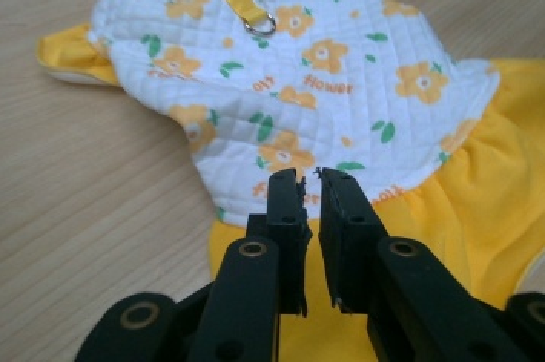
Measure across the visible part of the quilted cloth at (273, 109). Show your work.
Actual span ≈ 18.5 cm
Opposite edges: (154, 109), (484, 109)
Span in the image = 484 - 154 = 330 px
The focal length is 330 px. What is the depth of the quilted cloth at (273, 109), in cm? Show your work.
Depth = focal length × actual span / span in the image = 330 × 18.5 / 330 = 18.5 cm
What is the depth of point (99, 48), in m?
0.205
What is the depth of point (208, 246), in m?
0.162
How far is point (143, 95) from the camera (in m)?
0.179
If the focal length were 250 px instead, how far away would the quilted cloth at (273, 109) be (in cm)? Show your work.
Depth = focal length × actual span / span in the image = 250 × 18.5 / 330 = 14.0 cm
